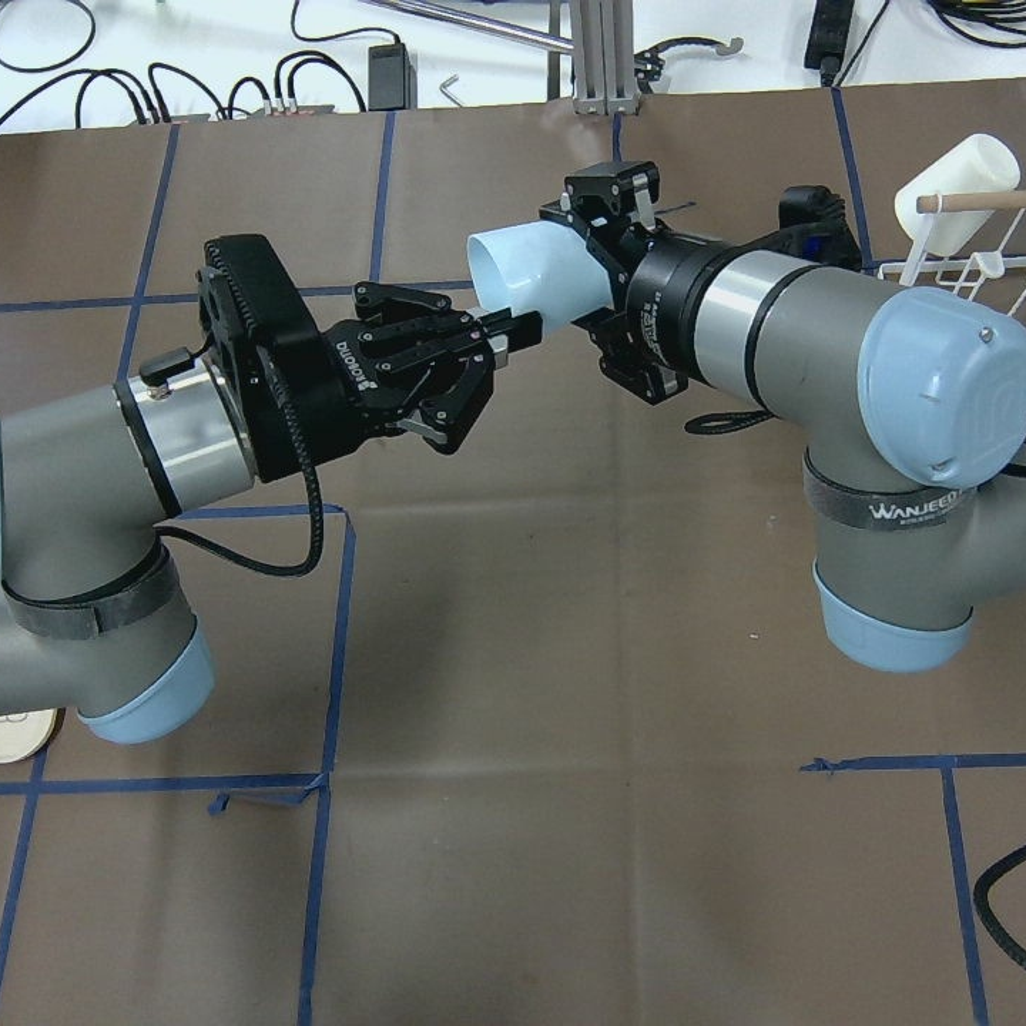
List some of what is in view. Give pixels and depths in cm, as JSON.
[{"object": "white ikea cup", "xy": [975, 163], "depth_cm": 81.7}, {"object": "black power adapter", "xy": [392, 77], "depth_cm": 120.2}, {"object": "aluminium frame post", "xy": [603, 30], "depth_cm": 97.1}]
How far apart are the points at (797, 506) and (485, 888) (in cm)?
40.7
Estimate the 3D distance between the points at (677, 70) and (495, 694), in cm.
80.1
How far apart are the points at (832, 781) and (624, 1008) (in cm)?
22.7
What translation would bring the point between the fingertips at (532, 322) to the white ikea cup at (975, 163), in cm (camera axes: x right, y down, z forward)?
34.9, -17.2, 21.3
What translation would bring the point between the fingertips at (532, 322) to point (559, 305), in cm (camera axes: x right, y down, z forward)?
1.6, -1.1, 0.5
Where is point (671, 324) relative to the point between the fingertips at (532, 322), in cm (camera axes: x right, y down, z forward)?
7.8, 1.9, -9.5
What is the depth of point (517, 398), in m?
0.938
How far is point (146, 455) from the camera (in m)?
0.489
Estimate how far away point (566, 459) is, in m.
0.904
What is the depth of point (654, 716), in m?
0.804
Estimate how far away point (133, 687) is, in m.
0.539
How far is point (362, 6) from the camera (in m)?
1.280
